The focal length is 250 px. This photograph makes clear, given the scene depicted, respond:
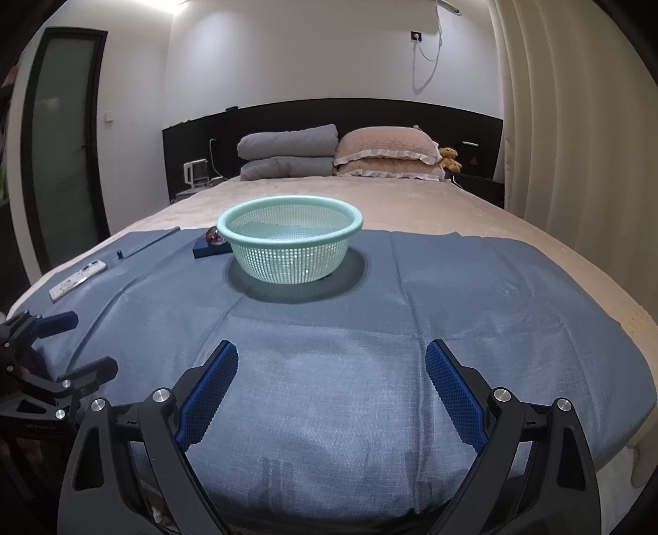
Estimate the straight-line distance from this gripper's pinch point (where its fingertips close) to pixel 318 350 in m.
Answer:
0.10

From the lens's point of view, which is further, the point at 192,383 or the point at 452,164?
the point at 452,164

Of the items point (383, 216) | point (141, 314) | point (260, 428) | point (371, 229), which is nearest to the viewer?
point (260, 428)

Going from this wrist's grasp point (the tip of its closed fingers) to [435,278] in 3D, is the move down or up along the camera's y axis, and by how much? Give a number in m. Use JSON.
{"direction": "up", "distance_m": 0.031}

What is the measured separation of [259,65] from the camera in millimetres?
1486

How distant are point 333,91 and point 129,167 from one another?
175.4cm

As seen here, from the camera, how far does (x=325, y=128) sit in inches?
55.63

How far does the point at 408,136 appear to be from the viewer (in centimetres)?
135.2

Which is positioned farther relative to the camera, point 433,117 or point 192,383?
point 433,117

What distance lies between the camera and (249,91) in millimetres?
1595

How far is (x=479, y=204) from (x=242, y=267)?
3.028 ft

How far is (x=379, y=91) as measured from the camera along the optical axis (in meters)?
1.52

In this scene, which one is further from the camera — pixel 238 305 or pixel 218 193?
pixel 218 193

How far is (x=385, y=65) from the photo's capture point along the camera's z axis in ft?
4.63

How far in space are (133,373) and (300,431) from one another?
7.17 inches

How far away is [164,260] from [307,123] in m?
1.69

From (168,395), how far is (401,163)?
1.59m

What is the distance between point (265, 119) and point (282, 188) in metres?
1.11

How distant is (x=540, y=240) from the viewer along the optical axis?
1.602ft

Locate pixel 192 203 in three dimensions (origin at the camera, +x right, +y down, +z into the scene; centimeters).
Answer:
(-57.1, -29.9, 93.0)

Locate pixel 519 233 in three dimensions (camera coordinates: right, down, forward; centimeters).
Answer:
(50.9, -10.9, 52.4)

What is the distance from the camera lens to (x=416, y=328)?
243 mm

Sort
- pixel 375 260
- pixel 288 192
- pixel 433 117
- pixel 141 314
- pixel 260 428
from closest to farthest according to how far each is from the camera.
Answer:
pixel 260 428, pixel 141 314, pixel 375 260, pixel 288 192, pixel 433 117

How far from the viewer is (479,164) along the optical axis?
1592 millimetres

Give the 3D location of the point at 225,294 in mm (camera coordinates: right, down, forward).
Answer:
(-131, 25, 306)

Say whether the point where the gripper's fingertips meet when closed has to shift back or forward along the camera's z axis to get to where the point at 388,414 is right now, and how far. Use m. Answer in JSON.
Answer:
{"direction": "forward", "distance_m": 0.035}

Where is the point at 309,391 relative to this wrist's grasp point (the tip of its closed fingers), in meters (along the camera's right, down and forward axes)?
(-0.016, 0.057, 0.058)
